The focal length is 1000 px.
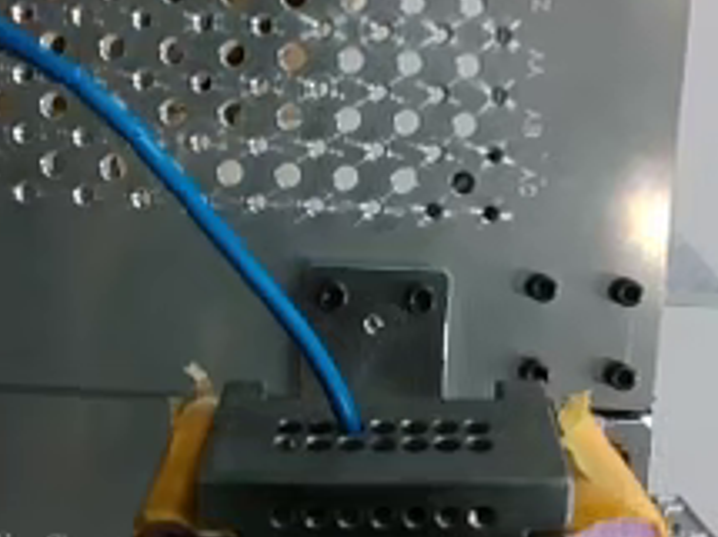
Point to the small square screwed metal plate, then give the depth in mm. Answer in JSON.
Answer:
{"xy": [372, 308], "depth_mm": 345}

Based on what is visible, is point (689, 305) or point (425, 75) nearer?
point (425, 75)

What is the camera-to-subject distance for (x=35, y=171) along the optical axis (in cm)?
34.6

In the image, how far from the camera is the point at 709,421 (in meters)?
0.385

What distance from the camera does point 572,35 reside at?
33.9 cm

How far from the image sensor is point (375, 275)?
344mm

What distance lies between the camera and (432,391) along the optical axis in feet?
1.142

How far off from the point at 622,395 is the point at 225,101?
17.2cm

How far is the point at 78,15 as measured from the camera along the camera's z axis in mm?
341

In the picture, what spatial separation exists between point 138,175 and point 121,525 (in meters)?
0.126

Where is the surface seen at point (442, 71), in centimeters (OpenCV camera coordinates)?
(2.8, -6.6, 34.1)

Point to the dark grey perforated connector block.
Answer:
(389,485)

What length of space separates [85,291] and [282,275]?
0.226ft

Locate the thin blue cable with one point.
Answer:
(75, 78)

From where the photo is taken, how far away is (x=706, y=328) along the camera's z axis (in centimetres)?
37.4

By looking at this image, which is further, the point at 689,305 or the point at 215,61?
the point at 689,305

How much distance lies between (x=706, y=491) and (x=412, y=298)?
151mm

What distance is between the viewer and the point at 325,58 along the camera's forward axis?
34.1cm

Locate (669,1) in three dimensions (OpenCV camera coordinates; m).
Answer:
(0.103, -0.089, 0.338)
